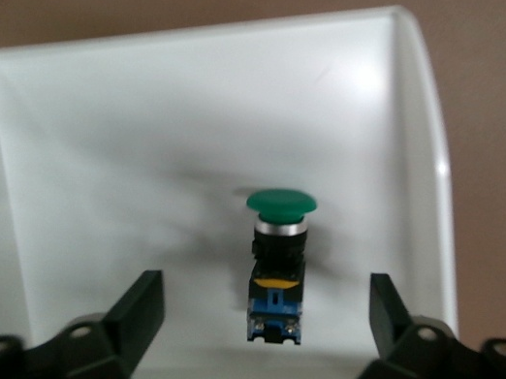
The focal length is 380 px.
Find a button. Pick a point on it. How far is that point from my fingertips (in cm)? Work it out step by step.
Where the fingertips would meet: pixel (270, 284), depth ≈ 16.4 cm
Button: pixel (278, 253), depth ≈ 20.6 cm
Forward = object depth - fingertip depth = 20.6 - 16.4 = 4.2 cm
Right of the fingertips ≈ 0.2 cm
Down from the fingertips ≈ -0.2 cm
Straight-line distance = sqrt(forward^2 + right^2 + down^2) = sqrt(4.2^2 + 0.2^2 + (-0.2)^2) = 4.2 cm
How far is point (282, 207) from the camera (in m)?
0.207
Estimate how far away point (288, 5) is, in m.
0.285
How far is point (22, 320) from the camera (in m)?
0.251
